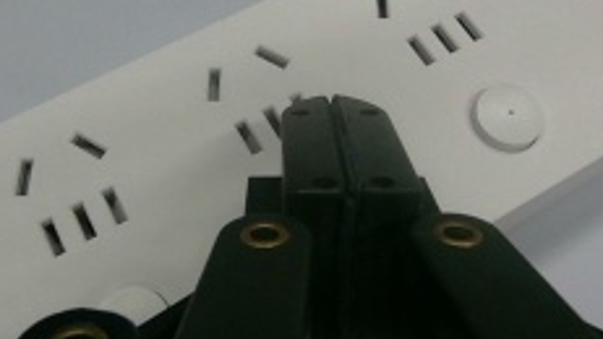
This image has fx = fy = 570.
Suppose the wrist-camera picture is spun 180 degrees. Of the power strip or the round button at [507, 116], which ends up closer to the image's bottom?
the power strip
After exchanging the two side halves of this picture, would the right half contain the power strip?
no
Starting from the middle of the photo, should the arm slide left or right to touch the round button at [507, 116]?
right
